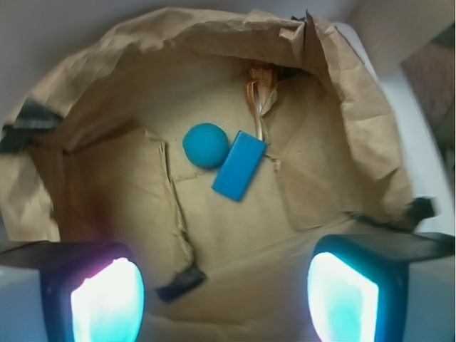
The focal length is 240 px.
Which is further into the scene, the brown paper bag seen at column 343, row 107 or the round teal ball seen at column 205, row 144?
round teal ball

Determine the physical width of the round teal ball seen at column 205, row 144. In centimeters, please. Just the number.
4.2

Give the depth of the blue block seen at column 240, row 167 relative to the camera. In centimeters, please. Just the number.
21.9

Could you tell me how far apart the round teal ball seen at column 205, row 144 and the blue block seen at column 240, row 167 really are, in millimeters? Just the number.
38

